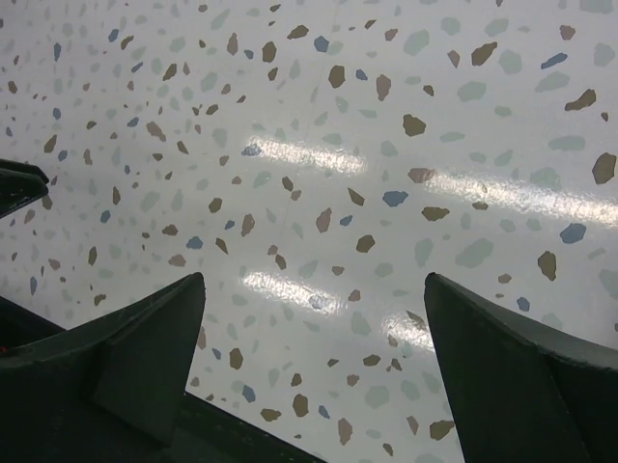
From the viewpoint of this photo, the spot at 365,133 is 30.1 centimetres away.
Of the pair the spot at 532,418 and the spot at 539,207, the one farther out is the spot at 539,207.
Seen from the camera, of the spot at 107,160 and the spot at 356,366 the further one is the spot at 107,160.
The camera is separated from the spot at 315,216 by 31.4 centimetres.
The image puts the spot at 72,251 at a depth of 41.7 centimetres.
